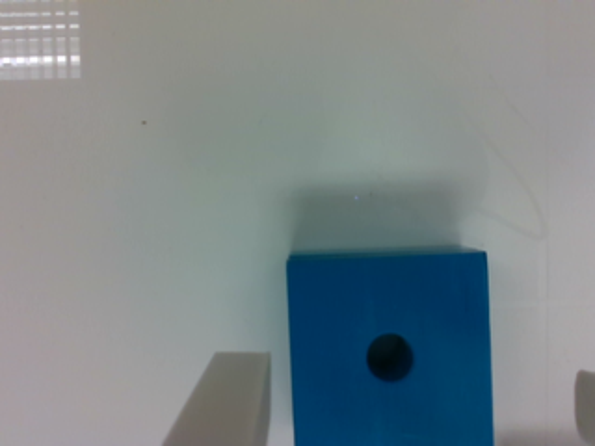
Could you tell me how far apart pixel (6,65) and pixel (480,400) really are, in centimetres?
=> Approximately 135.9 centimetres.
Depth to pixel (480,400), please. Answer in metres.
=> Approximately 1.236 metres.
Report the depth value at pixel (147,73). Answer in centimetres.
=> Approximately 141.3 centimetres.
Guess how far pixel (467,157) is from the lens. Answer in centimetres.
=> Approximately 141.8 centimetres.
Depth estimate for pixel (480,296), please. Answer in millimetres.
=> Approximately 1228 millimetres.
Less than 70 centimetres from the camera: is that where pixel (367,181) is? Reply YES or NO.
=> NO.
